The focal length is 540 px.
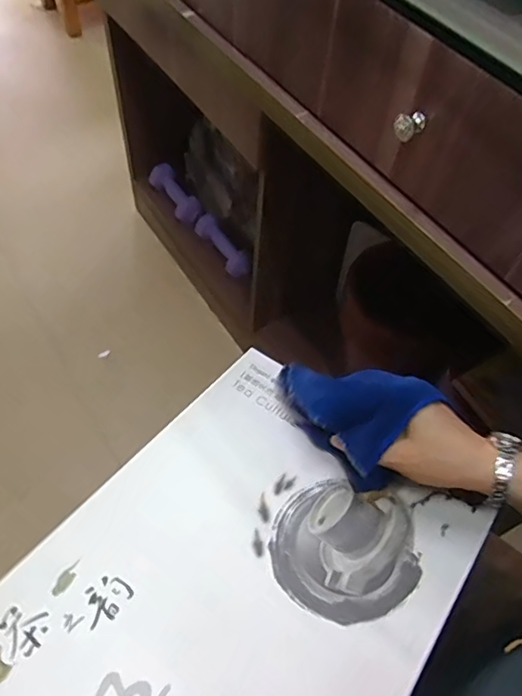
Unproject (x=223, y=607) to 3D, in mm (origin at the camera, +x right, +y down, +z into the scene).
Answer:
(-27, 188, 390)

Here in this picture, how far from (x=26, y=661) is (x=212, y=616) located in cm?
12.6

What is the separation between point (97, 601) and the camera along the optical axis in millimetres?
390

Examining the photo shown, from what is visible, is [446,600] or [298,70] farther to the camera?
[298,70]

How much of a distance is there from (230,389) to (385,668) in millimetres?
265

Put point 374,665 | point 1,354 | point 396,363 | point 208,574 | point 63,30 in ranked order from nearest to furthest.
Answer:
1. point 374,665
2. point 208,574
3. point 396,363
4. point 1,354
5. point 63,30

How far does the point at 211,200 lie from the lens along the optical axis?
1.283 m

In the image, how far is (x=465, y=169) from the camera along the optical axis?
46.1 cm

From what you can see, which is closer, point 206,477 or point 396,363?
point 206,477

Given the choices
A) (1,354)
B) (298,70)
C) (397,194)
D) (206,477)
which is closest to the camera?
(206,477)

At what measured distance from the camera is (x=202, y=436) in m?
0.485

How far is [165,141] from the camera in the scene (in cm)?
131.2

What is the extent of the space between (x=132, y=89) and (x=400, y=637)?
1.228m

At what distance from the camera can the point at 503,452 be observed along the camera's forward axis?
413 millimetres

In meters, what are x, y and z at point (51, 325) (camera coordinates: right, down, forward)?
(-0.505, -0.054, 1.298)

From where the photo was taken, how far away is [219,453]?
476 millimetres

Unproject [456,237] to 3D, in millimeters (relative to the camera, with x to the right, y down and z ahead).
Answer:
(182, -103, 501)

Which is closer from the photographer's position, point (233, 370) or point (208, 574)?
point (208, 574)

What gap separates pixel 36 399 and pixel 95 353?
16.9 cm

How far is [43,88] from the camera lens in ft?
6.274

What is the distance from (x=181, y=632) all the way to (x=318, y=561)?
11.3 centimetres

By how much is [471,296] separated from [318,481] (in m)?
0.220

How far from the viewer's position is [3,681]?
351mm
